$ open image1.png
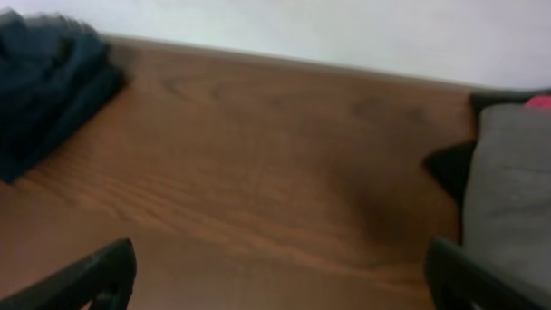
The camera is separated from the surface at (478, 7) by 38.2 centimeters.
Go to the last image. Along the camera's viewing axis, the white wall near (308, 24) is 47.1 centimeters out.
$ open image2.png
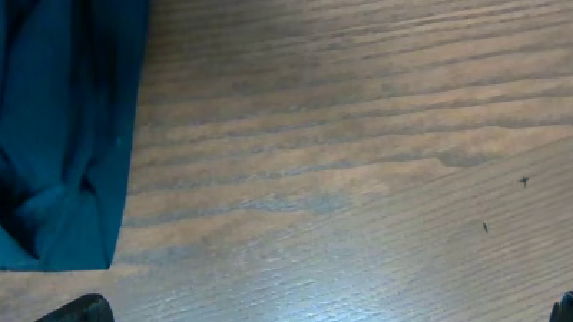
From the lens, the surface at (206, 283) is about 24.2 centimeters away.
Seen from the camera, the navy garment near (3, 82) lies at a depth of 18.4 centimeters.
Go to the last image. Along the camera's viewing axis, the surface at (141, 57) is 23.3 centimeters out.
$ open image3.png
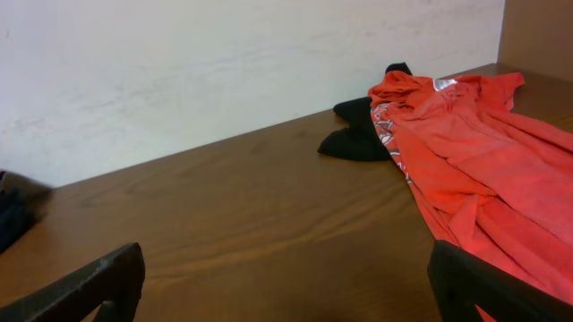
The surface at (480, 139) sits 36.5 centimeters from the camera.
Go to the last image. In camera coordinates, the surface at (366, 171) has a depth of 40.9 centimeters.
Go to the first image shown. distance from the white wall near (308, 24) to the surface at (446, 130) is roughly 27.2 centimeters
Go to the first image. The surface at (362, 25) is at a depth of 44.8 centimeters.
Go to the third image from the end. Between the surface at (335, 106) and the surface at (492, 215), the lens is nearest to the surface at (492, 215).
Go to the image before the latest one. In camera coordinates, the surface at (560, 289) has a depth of 26.1 centimeters.
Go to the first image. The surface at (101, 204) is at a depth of 41.3 centimeters.
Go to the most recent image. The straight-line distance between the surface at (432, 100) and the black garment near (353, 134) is 13.5 centimeters.
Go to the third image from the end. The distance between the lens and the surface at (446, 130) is 44.4 centimeters.
